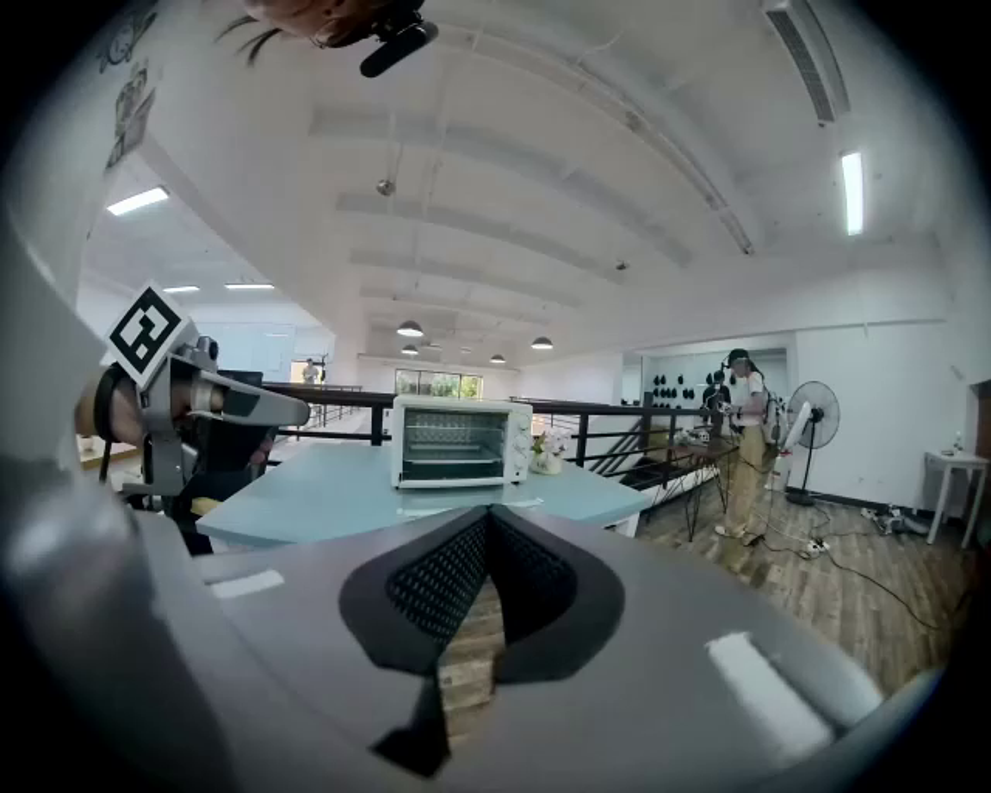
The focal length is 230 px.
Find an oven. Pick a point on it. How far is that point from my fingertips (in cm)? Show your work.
Where the fingertips would meet: at (481, 500), depth ≈ 10.7 cm
Oven: at (445, 442), depth ≈ 88.8 cm
Ahead = object depth - fingertip depth = 88.8 - 10.7 = 78.1 cm
Right of the fingertips ≈ -19.0 cm
Down from the fingertips ≈ 14.7 cm
Straight-line distance = √(ahead² + right² + down²) = √(78.1² + (-19.0)² + 14.7²) = 81.7 cm
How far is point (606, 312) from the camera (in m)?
4.910
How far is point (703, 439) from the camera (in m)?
1.640
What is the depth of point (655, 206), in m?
2.204
